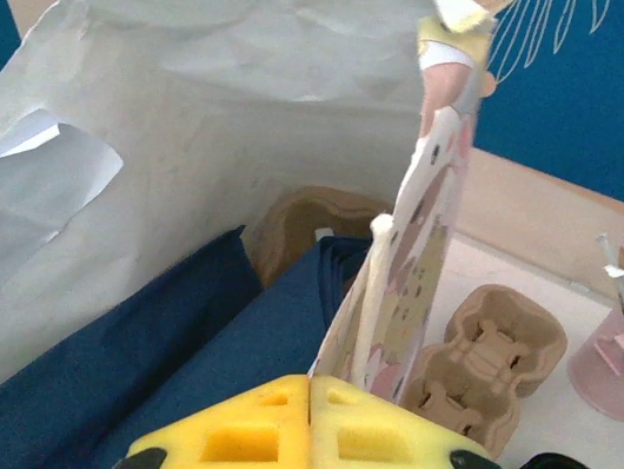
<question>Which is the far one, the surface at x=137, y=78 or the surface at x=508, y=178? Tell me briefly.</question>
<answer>I think the surface at x=508, y=178.</answer>
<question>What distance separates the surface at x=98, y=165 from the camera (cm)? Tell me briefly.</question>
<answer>Depth: 16.2cm.</answer>
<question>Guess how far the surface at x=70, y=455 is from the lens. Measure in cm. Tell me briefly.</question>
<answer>18.3cm from the camera.</answer>
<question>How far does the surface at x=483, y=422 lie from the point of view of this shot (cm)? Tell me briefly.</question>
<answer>It's about 44.3cm away.</answer>
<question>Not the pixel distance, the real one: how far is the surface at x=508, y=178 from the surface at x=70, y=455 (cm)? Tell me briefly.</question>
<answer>That's roughly 62.2cm.</answer>
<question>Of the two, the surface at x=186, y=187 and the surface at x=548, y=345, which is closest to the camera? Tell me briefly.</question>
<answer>The surface at x=186, y=187 is nearer the lens.</answer>
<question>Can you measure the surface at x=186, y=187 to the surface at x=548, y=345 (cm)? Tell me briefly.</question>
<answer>Around 43.0cm, point to point.</answer>
